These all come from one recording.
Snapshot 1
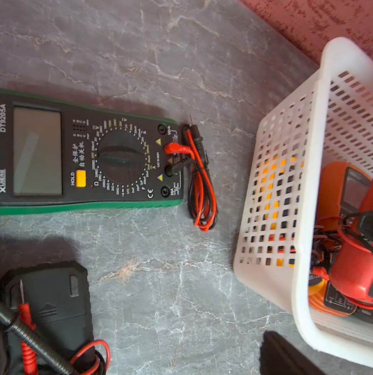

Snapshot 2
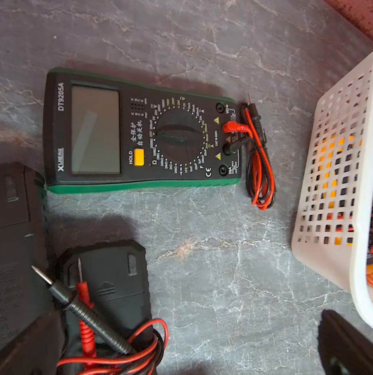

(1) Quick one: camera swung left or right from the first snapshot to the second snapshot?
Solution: left
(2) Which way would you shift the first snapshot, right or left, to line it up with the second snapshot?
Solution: right
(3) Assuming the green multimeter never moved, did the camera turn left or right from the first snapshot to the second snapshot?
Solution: left
